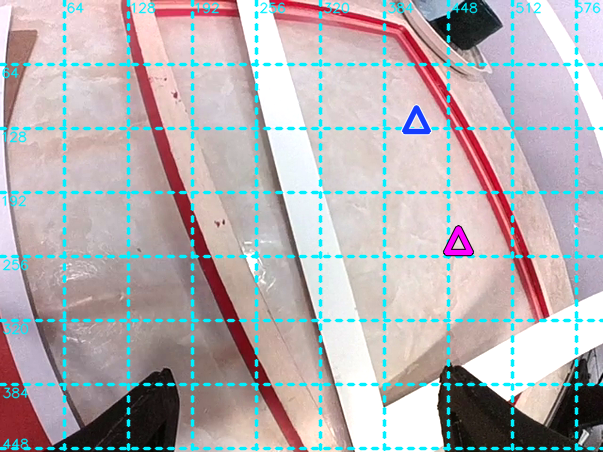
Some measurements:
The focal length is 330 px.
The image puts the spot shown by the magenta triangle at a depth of 10.9 in.
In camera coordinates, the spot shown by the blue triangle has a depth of 12.1 in.
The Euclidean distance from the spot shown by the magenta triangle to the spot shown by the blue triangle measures 5.0 in.
